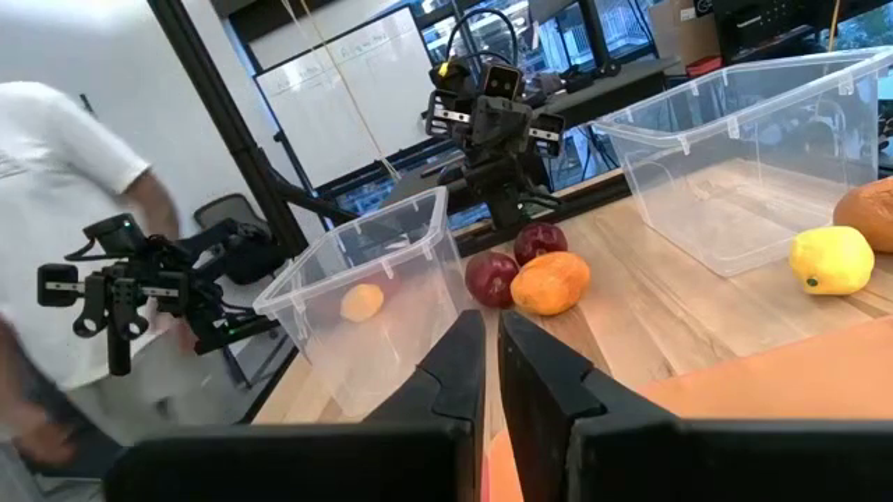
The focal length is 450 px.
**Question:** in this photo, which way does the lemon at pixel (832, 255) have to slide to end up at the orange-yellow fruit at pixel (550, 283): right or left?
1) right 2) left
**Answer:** 2) left

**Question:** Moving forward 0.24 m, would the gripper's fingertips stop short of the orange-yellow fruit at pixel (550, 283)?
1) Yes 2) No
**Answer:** 1) Yes

